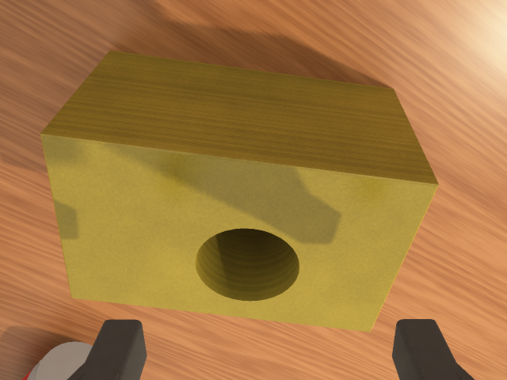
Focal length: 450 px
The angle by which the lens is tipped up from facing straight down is 37 degrees.
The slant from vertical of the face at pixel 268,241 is 0 degrees.
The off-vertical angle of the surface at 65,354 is 0 degrees.
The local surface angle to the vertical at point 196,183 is 90 degrees.
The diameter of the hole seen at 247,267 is 3.2 centimetres.
